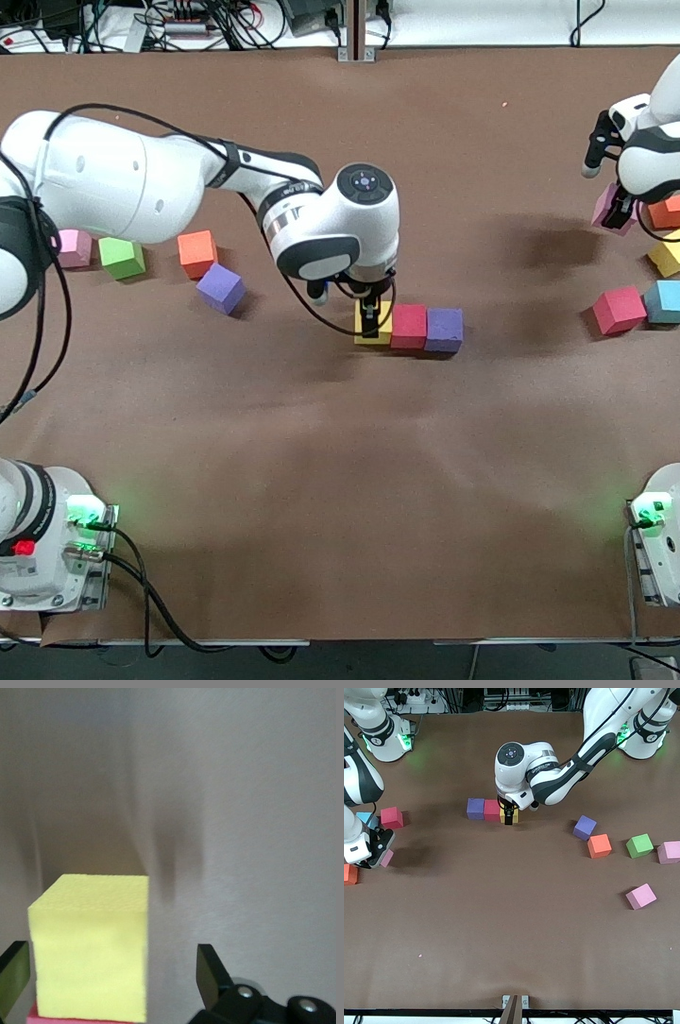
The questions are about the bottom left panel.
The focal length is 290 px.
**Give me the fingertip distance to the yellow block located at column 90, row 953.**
3.1cm.

